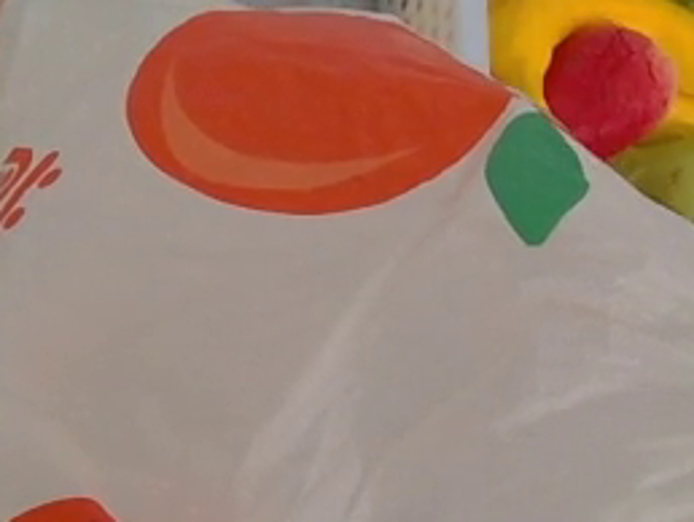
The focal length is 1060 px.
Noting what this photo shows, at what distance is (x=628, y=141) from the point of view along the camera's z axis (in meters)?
0.455

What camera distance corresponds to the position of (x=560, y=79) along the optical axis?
17.25 inches

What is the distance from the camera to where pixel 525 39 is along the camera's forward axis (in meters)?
0.429

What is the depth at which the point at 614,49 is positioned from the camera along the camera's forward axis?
1.450ft

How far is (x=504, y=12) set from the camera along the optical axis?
434mm

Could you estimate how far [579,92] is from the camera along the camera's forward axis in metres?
0.435
